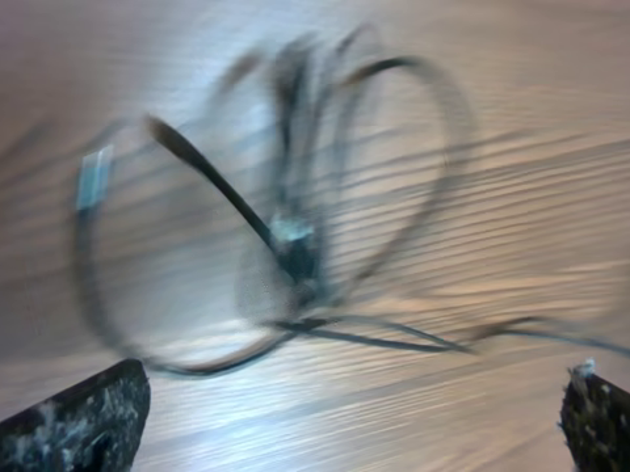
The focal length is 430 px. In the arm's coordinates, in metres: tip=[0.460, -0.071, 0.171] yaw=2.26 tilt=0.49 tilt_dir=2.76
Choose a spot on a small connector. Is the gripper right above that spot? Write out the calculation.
Small connector: at (95, 165)
Spot straight below the gripper: (230, 231)
Error right in the image ≈ -0.064 m
Error up in the image ≈ 0.039 m
Image right, in the arm's axes = (cos(yaw), sin(yaw)) = (cos(2.26), sin(2.26)) = (-0.636, 0.772)
Image up, in the arm's axes = (-sin(yaw), cos(yaw)) = (-0.772, -0.636)
Move = error right × image right + error up × image up = -0.064 × (-0.636, 0.772) + 0.039 × (-0.772, -0.636) = (0.011, -0.074) m
Goal = tip + move = (0.460, -0.071) + (0.011, -0.074) = (0.471, -0.145) m
Length of the move = √(0.011² + (-0.074)²) = 0.075 m
Lined up (within 0.02 m)? 0.075 ≥ 0.02, so no
